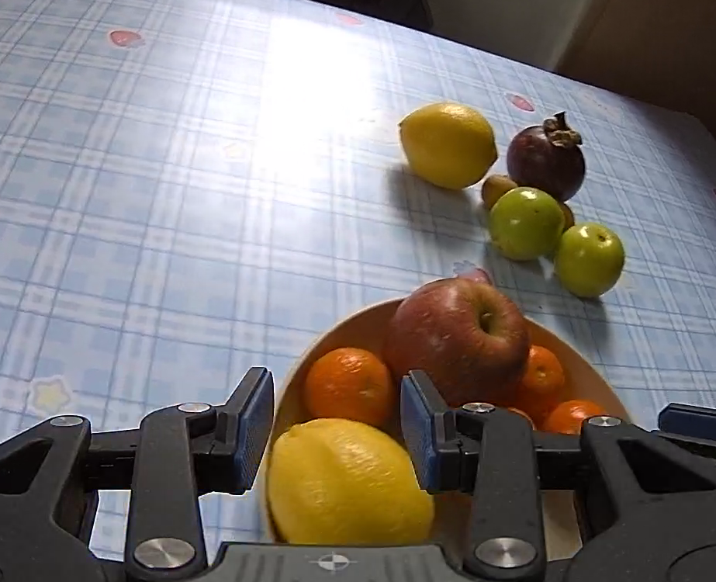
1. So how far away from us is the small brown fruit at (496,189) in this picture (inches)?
14.7 in
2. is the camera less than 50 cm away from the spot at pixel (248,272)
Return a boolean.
True
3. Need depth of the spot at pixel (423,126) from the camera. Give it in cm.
35.0 cm
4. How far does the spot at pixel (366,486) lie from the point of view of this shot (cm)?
18.2 cm
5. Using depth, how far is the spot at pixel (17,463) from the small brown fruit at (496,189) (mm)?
343 mm
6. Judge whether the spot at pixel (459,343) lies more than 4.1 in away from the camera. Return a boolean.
True
